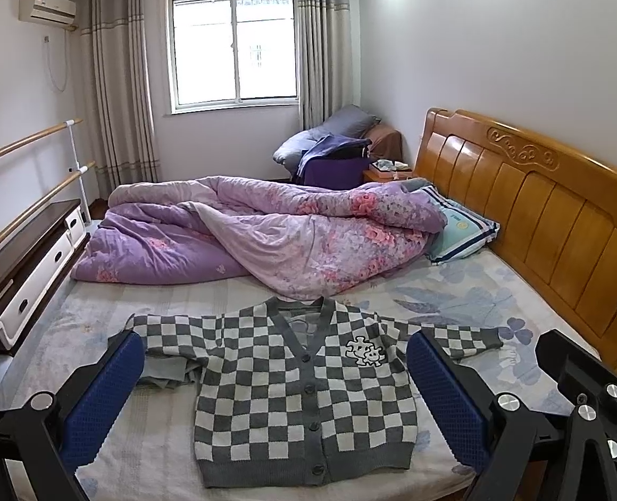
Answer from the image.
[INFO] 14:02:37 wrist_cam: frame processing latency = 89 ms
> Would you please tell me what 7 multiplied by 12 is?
It is 84.
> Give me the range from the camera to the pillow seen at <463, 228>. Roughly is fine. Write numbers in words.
One hundred forty-six centimetres.
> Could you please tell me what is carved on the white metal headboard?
The headboard is actually brown wood rather than white metal, and it has a curling decorative design carved near the top.
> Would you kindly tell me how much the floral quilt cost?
Sorry, I can't tell from a photo.
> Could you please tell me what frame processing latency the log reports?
The log reports a frame processing latency of 89 ms.
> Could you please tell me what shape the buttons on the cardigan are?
The buttons on the cardigan are round.
